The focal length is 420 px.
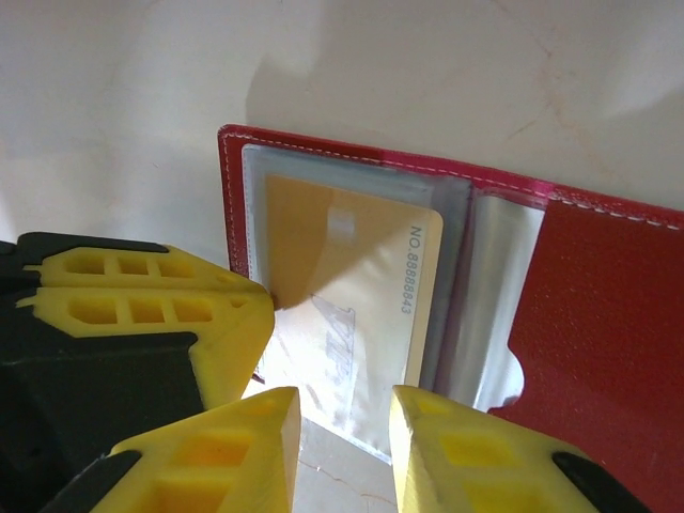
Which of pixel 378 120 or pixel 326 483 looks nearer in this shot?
pixel 378 120

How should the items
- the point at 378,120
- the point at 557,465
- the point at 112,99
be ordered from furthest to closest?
1. the point at 112,99
2. the point at 378,120
3. the point at 557,465

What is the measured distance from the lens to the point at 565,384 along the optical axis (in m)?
0.100

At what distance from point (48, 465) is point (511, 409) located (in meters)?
0.118

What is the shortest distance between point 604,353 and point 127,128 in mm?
182

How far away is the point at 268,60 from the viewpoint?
12.2 centimetres

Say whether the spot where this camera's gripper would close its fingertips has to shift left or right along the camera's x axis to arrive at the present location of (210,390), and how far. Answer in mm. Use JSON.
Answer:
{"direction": "left", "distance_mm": 35}

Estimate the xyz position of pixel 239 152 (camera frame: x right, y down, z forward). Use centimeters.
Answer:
(-3.2, -3.3, 13.3)

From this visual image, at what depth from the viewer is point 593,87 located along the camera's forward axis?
8.2cm

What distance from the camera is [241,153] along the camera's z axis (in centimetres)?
13.2

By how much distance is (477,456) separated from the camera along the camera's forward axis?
0.236 ft

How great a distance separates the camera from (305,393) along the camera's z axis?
0.494 feet

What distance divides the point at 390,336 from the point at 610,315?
54mm

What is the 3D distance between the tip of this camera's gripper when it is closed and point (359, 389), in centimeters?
4.2

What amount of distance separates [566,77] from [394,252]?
5.3 cm

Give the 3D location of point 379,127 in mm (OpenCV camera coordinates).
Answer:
(11, -34, 111)

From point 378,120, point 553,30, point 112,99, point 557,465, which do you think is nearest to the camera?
point 557,465

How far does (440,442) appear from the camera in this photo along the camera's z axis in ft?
0.220

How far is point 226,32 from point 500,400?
0.436 ft

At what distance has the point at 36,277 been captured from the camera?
10.4cm

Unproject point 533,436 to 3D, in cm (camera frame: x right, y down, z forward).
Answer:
(3.2, 2.9, 6.8)

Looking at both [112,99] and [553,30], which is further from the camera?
[112,99]

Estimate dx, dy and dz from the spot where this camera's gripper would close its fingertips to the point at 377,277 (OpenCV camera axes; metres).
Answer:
(0.009, -0.028, 0.020)

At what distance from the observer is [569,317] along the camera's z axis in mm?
94

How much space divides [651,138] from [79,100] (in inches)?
8.25

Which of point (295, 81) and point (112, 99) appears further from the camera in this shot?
point (112, 99)

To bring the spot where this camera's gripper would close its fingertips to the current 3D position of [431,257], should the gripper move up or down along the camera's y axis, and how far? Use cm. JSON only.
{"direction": "up", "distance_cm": 3.4}
